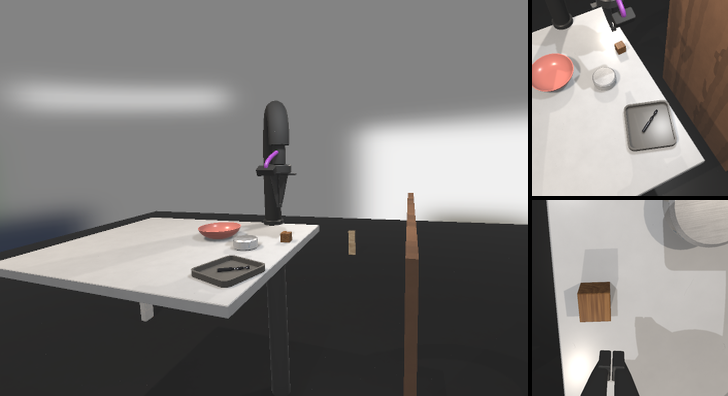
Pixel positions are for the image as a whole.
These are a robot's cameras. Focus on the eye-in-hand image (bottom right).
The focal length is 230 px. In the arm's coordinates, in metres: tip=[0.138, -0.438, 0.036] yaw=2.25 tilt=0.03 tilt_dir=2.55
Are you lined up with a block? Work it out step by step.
Block: at (594, 302)
Spot straight below the gripper: (610, 286)
Gap right in the picture ≈ -0.017 m
Gap up in the picture ≈ -0.005 m
Picture right, in the arm's axes = (cos(yaw), sin(yaw)) = (cos(2.25), sin(2.25)) = (-0.628, 0.778)
Picture up, in the arm's axes = (-sin(yaw), cos(yaw)) = (-0.778, -0.628)
Move = gap right · picture right + gap up · picture up = -0.017 · (-0.628, 0.778) + (-0.005) · (-0.778, -0.628) = (0.015, -0.010) m
New position = tip + move = (0.138, -0.438) + (0.015, -0.010) = (0.153, -0.448) m
Length of the move = √(0.015² + (-0.010)²) = 0.018 m
Lined up (within 0.02 m)? 0.018 < 0.02, so yes
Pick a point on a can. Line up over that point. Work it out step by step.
Can: at (711, 209)
Spot straight below the gripper: (610, 286)
Gap right in the picture ≈ 0.086 m
Gap up in the picture ≈ 0.090 m
Picture right, in the arm's axes = (cos(yaw), sin(yaw)) = (cos(2.25), sin(2.25)) = (-0.628, 0.778)
Picture up, in the arm's axes = (-sin(yaw), cos(yaw)) = (-0.778, -0.628)
Move = gap right · picture right + gap up · picture up = 0.086 · (-0.628, 0.778) + 0.090 · (-0.778, -0.628) = (-0.124, 0.010) m
New position = tip + move = (0.138, -0.438) + (-0.124, 0.010) = (0.014, -0.428) m
Length of the move = √((-0.124)² + 0.010²) = 0.124 m
Lined up already (within 0.02 m)? 0.124 ≥ 0.02, so no
